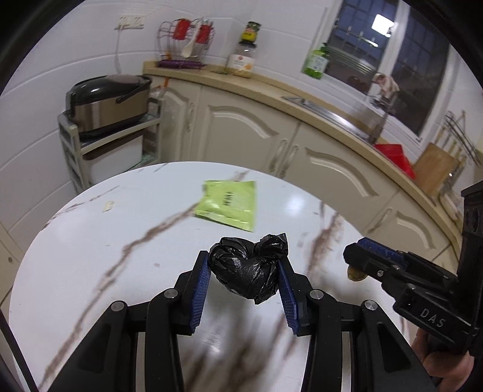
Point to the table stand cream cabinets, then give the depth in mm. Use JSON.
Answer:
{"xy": [241, 136], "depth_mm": 706}

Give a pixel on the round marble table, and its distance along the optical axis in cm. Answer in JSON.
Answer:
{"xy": [90, 241], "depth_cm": 17.2}

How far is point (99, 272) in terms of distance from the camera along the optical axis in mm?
153

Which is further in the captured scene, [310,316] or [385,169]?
[385,169]

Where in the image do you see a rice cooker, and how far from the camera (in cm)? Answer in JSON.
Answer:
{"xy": [109, 100], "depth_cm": 44.7}

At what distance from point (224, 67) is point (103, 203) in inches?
43.32

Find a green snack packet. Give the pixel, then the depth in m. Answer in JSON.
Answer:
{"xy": [228, 204], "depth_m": 0.259}

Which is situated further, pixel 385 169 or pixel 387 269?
pixel 385 169

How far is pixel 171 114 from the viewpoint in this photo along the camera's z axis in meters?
0.789

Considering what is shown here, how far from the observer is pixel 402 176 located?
0.483 m

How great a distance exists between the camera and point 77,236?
169 millimetres

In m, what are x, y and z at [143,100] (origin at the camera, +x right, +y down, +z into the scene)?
(-0.384, -0.441, 0.588)

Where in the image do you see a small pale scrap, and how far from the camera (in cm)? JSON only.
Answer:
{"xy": [108, 205], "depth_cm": 21.3}

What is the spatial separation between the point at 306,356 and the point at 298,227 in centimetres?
18.2

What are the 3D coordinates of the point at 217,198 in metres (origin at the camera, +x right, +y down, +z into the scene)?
(-0.034, -0.020, 0.264)

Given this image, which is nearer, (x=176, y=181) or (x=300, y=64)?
(x=176, y=181)

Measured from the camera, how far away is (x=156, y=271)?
0.179 meters

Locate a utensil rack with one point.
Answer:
(184, 45)

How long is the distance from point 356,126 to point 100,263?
121.5 centimetres

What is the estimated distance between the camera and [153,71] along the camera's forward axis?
2.242ft

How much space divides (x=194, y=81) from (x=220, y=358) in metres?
0.863

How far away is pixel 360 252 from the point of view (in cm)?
12.5

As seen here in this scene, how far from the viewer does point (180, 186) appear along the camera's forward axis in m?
0.274
